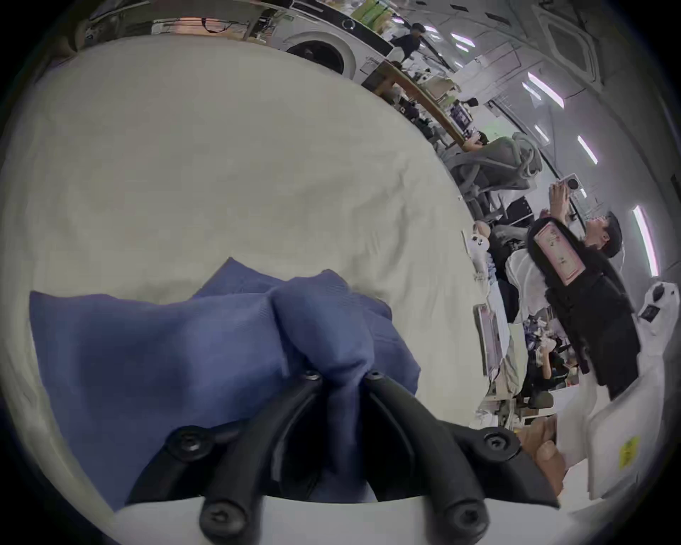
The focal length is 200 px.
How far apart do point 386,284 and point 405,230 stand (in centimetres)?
11.1

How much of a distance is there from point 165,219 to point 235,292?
80 millimetres

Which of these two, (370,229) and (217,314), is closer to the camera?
(217,314)

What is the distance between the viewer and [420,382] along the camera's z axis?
0.203 m

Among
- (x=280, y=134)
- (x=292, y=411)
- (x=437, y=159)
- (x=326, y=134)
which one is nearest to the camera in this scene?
(x=292, y=411)

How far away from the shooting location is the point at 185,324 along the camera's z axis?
79 mm

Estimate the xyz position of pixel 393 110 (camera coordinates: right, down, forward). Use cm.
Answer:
(24.6, -75.5, 71.8)

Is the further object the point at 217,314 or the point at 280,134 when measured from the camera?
the point at 280,134

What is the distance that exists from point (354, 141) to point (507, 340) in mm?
725

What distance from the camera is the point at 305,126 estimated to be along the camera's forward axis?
0.237 metres

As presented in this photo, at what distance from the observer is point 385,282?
0.717ft

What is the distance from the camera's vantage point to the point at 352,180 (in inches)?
9.83

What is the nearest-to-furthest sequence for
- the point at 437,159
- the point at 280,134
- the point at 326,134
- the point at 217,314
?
1. the point at 217,314
2. the point at 280,134
3. the point at 326,134
4. the point at 437,159

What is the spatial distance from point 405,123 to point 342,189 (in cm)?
77.2

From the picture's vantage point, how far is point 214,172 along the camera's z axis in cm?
13.9

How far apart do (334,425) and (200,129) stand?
265 millimetres

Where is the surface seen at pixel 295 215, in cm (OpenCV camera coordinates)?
(-4.2, -5.3, 17.7)

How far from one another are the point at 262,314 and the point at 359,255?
127 mm

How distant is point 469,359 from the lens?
299mm

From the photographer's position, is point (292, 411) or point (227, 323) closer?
point (292, 411)

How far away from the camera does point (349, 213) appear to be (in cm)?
22.2

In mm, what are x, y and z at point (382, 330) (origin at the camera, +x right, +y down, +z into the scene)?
(32, 44, 150)

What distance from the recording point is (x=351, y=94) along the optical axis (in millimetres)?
446
